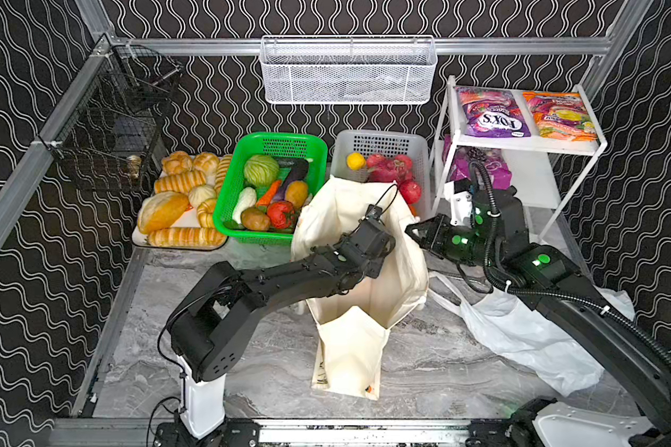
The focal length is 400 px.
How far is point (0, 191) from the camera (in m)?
0.643
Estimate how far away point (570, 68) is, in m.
1.017
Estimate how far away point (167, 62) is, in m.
1.002
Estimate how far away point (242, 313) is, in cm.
48.2
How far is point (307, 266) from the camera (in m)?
0.618
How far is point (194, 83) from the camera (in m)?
1.056
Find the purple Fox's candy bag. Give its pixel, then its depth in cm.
(486, 112), 80.6 cm
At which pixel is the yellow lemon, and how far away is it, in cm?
(356, 161), 118.2 cm
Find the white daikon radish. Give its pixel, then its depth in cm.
(247, 198), 107.9 cm
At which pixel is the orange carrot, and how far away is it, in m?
(263, 201), 1.089 m
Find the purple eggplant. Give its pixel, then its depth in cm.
(298, 166), 117.5 cm
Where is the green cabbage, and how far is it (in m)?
(259, 170), 1.100 m
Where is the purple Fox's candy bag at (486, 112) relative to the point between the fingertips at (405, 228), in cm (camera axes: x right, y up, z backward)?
17.5, 23.3, -4.8
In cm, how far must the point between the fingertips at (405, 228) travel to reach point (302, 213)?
20.0
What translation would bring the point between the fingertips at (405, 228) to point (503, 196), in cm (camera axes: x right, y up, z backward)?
11.2, 5.6, 18.0
